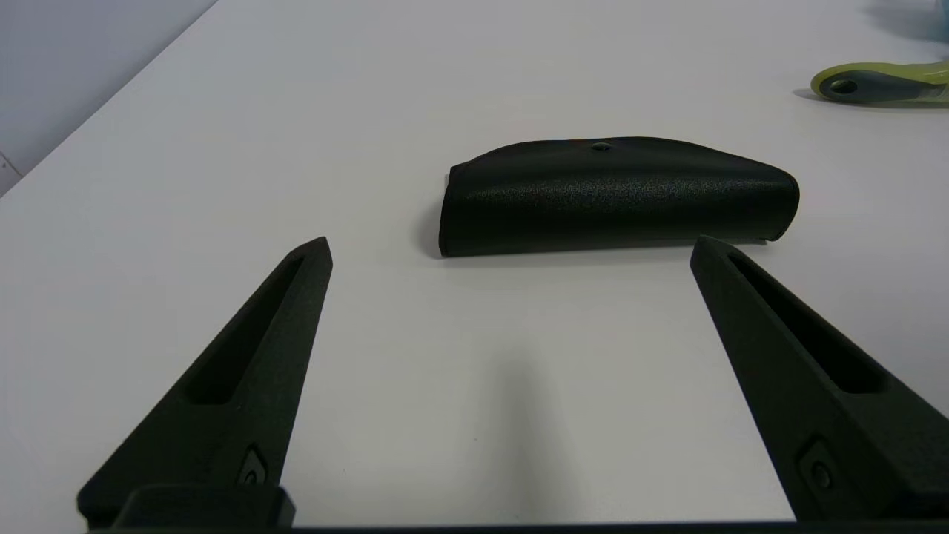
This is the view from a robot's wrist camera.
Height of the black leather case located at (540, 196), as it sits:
1.5in.
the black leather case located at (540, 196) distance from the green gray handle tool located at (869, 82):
11.6in.
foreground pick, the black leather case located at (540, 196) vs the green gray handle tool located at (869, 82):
The black leather case.
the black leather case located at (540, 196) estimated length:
6.6in.
